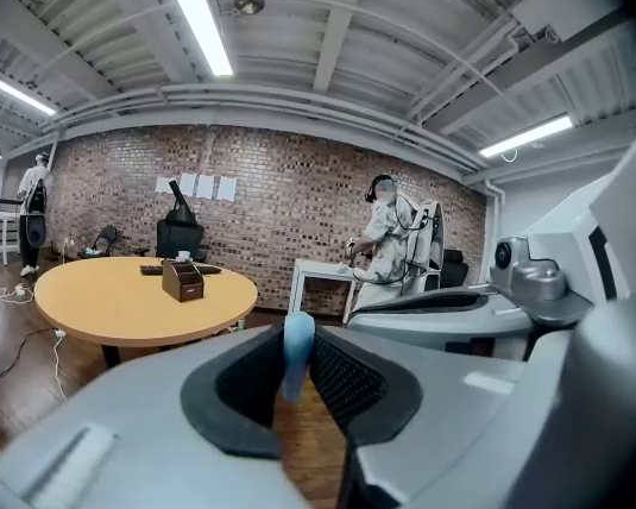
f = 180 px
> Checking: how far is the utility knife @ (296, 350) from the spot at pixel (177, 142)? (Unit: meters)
~2.939m
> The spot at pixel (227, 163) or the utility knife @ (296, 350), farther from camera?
the spot at pixel (227, 163)
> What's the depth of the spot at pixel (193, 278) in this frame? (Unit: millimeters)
~599mm
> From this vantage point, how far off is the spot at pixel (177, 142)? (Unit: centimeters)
~172.4cm
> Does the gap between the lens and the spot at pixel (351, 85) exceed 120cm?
yep
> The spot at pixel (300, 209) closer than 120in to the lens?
yep
